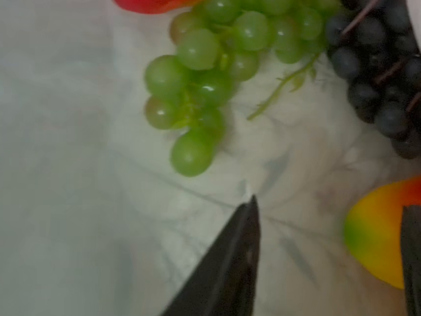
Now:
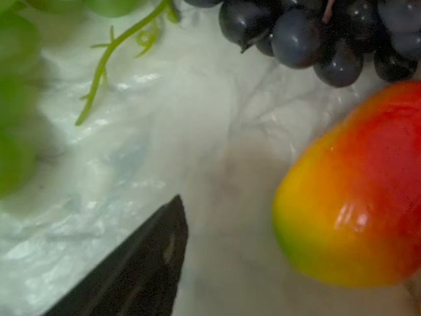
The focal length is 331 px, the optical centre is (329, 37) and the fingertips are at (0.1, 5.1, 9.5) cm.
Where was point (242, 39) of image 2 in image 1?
[359, 106]
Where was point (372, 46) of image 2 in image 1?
out of view
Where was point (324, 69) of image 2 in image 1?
[398, 143]
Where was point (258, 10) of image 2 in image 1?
[374, 92]
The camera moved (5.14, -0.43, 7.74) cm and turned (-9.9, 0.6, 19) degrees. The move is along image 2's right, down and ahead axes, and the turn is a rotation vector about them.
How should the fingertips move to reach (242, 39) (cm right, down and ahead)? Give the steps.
In image 1: (359, 106)
Lens distortion: small
Corrected for the turn = (359, 106) rotated by (9.9, -0.6, -19) degrees = (366, 36)
Parallax in x = 366 - 242 = 124 px
Pixels from centre = 366 - 329 = 37 px
Depth = (focal length * move right - pixels from centre * move ahead) / parallax = (331 * 5.14 - 37 * 7.74) / 124 = (1701.34 - 286.38) / 124 = 1414.96 / 124 = 11.4 cm
Right of the camera = (x - centre x) * depth / focal length = (242 - 329) * 11.4 / 331 = -3.0 cm
Down from the camera = (y - centre y) * depth / focal length = (39 - 37) * 11.4 / 331 = 0.1 cm
Offset = (right, down, depth) - fingertips = (-3.0, 0.1, 11.4) - (0.1, 5.1, 9.5) = (-3.1, -5.0, 1.9) cm
Between the fingers? no
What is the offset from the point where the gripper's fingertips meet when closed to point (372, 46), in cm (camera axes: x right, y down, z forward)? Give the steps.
In image 1: out of view, so can't triangulate
Depth by eye ≈ 12.7 cm
Right of the camera = (x - centre x) * depth / focal length = (372 - 329) * 12.7 / 331 = 1.6 cm
Down from the camera = (y - centre y) * depth / focal length = (46 - 37) * 12.7 / 331 = 0.3 cm
Offset = (right, down, depth) - fingertips = (1.6, 0.3, 12.7) - (0.1, 5.1, 9.5) = (1.5, -4.8, 3.2) cm
Between the fingers? no
